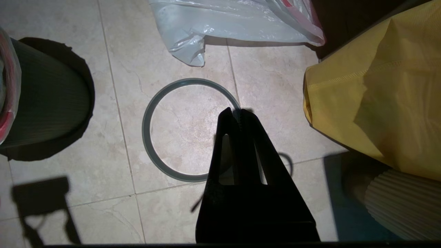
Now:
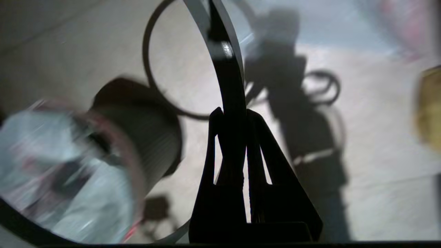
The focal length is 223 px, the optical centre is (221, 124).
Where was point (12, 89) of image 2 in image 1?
out of view
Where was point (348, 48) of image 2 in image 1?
[247, 46]
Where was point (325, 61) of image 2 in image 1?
[230, 54]
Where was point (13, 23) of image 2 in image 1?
out of view
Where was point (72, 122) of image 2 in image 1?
out of view
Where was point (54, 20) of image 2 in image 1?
out of view
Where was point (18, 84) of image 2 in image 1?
out of view
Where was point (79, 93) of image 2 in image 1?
out of view
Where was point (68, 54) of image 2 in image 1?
out of view
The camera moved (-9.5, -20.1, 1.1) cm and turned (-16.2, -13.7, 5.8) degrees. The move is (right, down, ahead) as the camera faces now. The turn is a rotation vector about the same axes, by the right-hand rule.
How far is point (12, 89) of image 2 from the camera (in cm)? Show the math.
Same point in image 1: out of view, so can't triangulate
Depth by eye ≈ 66.9 cm
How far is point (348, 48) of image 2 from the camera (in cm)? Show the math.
Same point in image 1: (247, 46)
Lens distortion: small
Corrected for the turn = (247, 46) rotated by (16.2, 13.7, -5.8) degrees = (300, -49)
Disparity in y = -49 - 48 = -97 px
Pixels from centre = -49 - 124 = -173 px
Depth = (focal length * move down - pixels from centre * move ahead) / disparity = (223 * (-20.1) - (-173) * 1.1) / (-97) = (-4482.3 - (-190.3)) / (-97) = -4292 / (-97) = 44.2 cm
